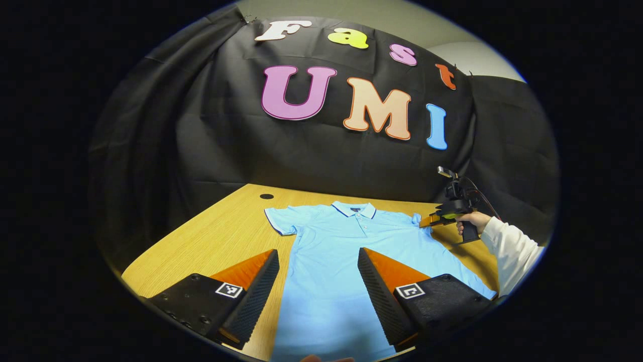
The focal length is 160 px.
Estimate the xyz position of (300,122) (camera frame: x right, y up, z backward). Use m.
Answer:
(-0.090, 0.298, -0.622)

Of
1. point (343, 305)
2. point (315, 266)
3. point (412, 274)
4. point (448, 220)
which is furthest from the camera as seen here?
point (448, 220)

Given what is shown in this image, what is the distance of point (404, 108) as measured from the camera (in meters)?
0.616

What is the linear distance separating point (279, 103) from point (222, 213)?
540mm

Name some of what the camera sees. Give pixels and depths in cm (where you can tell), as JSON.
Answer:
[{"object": "plain pale room wall", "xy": [402, 20]}, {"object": "black cloth wall", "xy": [311, 161], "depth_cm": 67.0}]

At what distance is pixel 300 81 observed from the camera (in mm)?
573

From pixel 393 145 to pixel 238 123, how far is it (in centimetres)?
70.7

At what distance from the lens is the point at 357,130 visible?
640 millimetres

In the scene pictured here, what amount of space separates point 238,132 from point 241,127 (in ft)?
0.091

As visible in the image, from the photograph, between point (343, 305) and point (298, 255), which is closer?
point (343, 305)

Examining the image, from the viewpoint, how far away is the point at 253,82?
21.80 inches

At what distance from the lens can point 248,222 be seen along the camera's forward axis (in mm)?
383

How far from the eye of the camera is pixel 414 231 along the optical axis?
41.7cm

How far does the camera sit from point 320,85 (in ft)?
1.908

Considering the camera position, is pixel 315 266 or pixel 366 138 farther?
pixel 366 138

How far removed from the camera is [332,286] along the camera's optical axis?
0.703 feet

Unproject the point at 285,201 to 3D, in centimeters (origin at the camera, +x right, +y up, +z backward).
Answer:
(-13.4, -6.7, -57.3)

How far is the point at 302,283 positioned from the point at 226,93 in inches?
34.05
